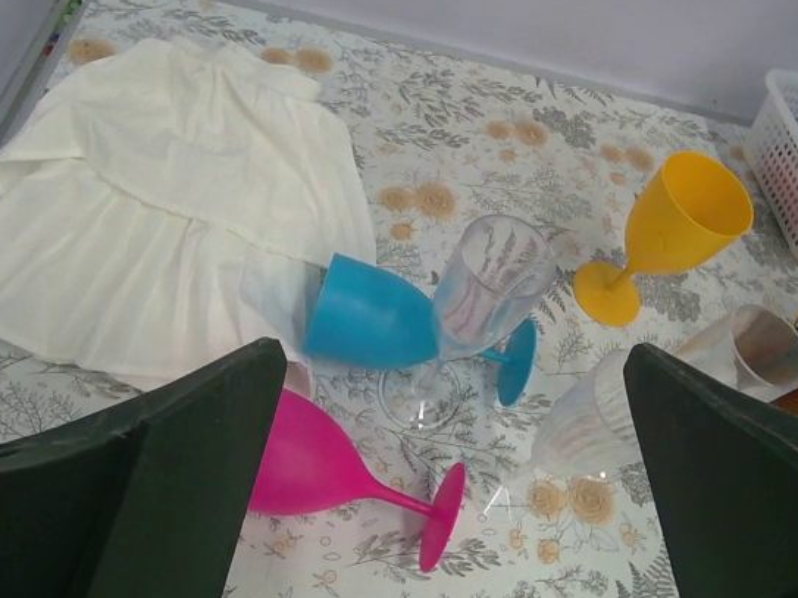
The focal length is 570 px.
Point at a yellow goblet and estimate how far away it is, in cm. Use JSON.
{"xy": [682, 215], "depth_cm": 42.8}
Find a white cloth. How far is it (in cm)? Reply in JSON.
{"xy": [180, 185], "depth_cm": 44.1}
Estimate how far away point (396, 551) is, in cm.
40.4
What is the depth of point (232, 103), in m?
0.499
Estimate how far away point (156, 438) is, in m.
0.089
